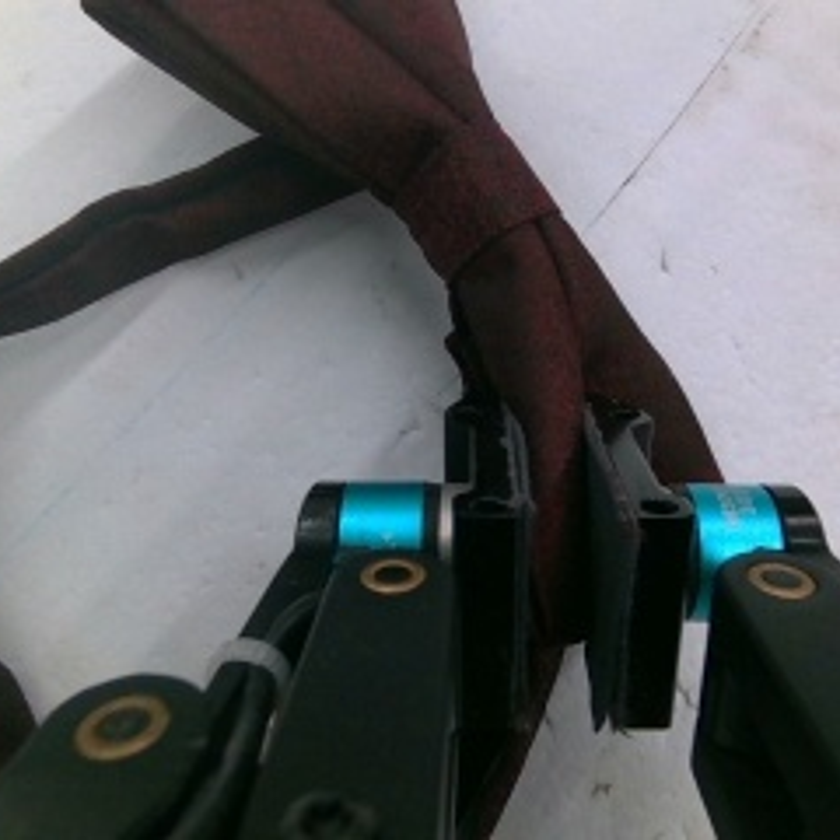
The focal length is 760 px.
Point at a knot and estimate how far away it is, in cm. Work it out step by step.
Pixel: (474, 194)
Edges: (415, 233), (524, 157)
Span in the image = √((524 − 415)² + (233 − 157)²) = 133 px
Real span ≈ 1.6 cm
Depth = focal length × real span / span in the image = 760 × 1.6 / 133 = 9.1 cm
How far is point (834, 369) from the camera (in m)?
0.128
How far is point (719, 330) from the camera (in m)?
0.128
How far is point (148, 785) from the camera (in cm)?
4.9
